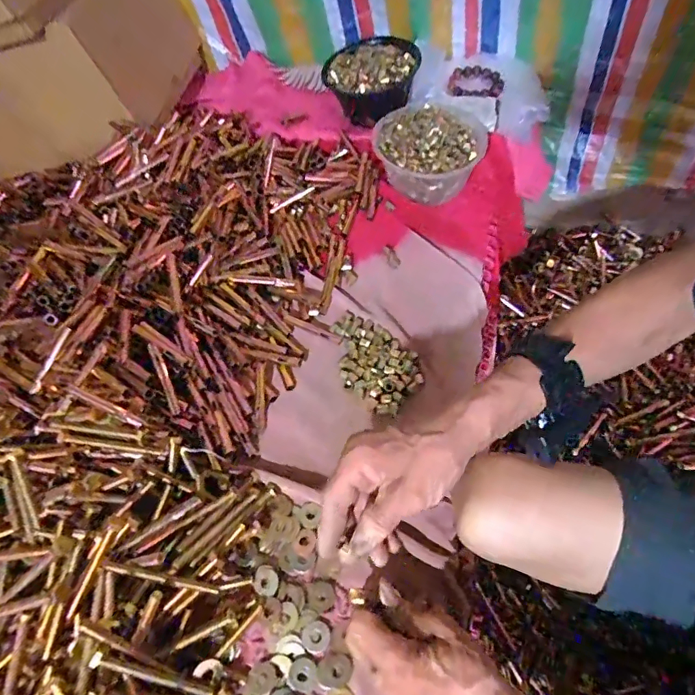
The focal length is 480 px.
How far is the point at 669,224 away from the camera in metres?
1.103

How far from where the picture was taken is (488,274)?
2.213ft

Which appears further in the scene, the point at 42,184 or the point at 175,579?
the point at 42,184

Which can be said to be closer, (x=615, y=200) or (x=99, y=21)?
(x=99, y=21)

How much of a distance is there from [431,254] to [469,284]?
0.069 metres

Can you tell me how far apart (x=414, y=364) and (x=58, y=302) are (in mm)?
458

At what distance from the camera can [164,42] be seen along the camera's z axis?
3.142 feet

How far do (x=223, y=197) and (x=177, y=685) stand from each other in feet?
1.835

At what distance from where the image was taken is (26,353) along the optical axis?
0.598 m

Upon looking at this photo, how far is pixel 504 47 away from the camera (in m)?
0.866

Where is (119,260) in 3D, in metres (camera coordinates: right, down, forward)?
(-0.289, -0.110, 0.638)

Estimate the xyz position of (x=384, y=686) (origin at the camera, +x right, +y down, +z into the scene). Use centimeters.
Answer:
(2.8, 25.9, 36.1)

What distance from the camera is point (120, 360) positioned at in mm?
543

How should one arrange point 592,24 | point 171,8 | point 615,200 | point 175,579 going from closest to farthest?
1. point 175,579
2. point 592,24
3. point 171,8
4. point 615,200

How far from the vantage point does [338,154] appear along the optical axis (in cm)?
77.4

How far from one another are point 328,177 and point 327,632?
0.609 m

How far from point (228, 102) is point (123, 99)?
0.729 ft

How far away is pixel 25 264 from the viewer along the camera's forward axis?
0.666 meters

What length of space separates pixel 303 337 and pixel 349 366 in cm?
7.8

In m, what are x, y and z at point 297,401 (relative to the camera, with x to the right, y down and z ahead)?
(-0.059, 0.064, 0.577)

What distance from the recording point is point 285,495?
1.694 feet

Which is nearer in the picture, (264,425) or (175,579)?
(175,579)

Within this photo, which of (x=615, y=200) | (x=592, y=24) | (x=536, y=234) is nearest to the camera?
(x=592, y=24)
